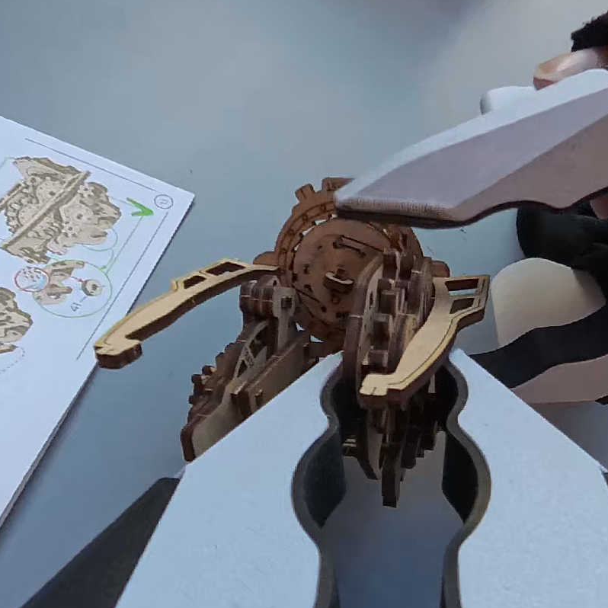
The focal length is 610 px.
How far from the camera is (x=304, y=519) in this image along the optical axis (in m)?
0.085

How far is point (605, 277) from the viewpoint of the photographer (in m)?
0.188

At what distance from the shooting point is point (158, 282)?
0.736 ft

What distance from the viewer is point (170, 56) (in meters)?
0.292

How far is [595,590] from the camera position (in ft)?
0.216

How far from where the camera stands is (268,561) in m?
0.077
